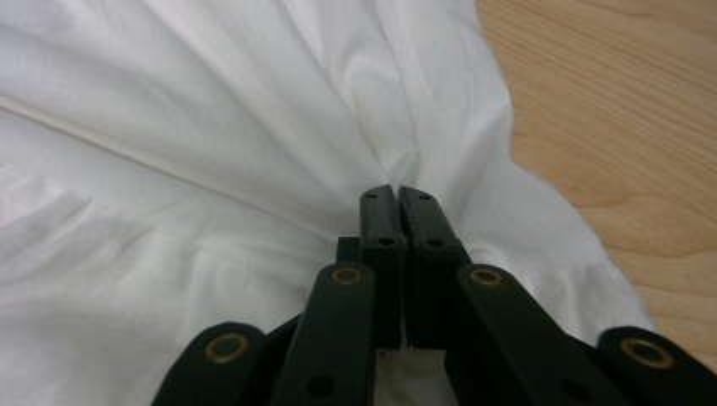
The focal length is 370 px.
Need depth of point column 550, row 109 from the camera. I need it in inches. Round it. 6 inches.
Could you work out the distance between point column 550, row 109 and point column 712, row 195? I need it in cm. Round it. Just about 7 centimeters.
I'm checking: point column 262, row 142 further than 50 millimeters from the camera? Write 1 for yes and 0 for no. 1
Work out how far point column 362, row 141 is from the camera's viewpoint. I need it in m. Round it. The camera is 0.11 meters from point column 362, row 141.
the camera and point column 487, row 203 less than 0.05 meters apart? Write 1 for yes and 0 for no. 0
